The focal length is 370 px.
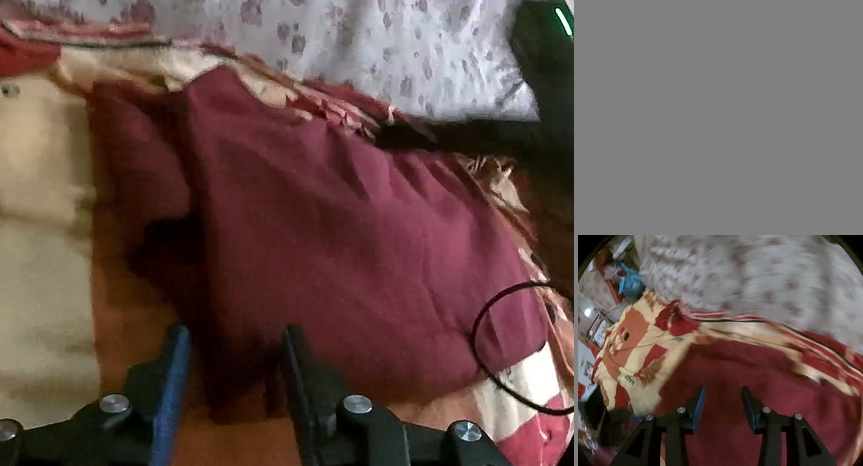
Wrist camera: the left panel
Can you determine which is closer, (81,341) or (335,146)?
(81,341)

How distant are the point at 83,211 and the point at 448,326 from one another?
0.23 m

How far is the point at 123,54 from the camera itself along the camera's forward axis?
0.27m

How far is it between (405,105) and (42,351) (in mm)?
525

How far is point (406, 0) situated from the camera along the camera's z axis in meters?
0.44

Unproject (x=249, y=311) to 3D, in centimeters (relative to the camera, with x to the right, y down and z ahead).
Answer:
(-1.4, 3.0, 13.9)

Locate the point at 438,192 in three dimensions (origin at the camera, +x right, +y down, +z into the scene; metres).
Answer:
(0.156, -0.042, 0.359)

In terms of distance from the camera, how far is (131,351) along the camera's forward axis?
130mm

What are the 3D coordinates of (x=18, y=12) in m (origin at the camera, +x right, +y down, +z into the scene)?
(-0.221, -0.196, 0.216)

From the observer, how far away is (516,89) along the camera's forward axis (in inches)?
26.43

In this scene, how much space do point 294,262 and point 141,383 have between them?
103 millimetres

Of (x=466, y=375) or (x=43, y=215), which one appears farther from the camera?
(x=466, y=375)

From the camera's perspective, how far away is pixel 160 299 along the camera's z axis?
0.15 meters

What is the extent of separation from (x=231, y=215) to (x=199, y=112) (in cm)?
8.0

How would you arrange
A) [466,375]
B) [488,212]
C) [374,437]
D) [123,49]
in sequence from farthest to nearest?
[488,212] > [123,49] > [466,375] > [374,437]

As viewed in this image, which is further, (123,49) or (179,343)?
(123,49)

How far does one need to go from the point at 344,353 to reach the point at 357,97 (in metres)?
0.36

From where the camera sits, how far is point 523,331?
0.28 m

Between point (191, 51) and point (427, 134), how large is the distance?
23.7 cm

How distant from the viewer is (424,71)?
0.50 m

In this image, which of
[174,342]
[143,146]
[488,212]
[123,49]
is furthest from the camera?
[488,212]

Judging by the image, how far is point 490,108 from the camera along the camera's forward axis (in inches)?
24.95

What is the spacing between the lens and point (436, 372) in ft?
0.65
